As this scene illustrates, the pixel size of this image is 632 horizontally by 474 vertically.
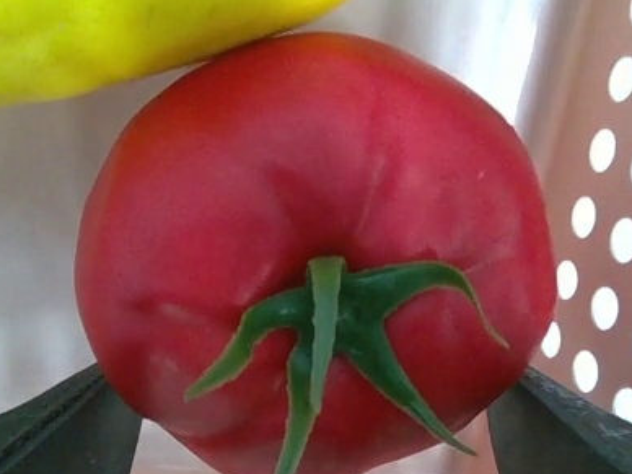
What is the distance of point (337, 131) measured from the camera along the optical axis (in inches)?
3.93

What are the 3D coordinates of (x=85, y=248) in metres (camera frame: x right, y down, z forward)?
(-0.036, 0.002, 0.109)

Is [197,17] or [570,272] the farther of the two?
[570,272]

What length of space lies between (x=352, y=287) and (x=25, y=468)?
50 millimetres

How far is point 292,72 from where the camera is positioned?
104mm

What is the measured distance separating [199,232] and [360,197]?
0.023 m

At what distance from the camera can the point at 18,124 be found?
0.156 m

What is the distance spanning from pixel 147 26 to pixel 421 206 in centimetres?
5.0

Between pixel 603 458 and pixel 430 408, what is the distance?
0.027 m

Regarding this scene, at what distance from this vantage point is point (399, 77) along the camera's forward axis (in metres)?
0.105

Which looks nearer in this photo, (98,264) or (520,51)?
(98,264)

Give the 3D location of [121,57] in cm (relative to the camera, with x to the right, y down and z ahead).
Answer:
(-3.1, -2.9, 11.5)

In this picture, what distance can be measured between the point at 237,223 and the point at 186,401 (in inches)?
1.10

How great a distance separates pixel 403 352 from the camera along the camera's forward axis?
10.3cm

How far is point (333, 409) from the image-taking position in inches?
4.14

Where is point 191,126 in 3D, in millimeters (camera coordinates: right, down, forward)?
(-18, -16, 104)

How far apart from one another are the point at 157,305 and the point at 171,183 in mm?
18

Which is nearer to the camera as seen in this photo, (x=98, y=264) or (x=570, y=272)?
(x=98, y=264)

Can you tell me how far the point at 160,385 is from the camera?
104 mm

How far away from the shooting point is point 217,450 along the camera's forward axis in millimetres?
110

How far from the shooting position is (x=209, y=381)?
0.328ft
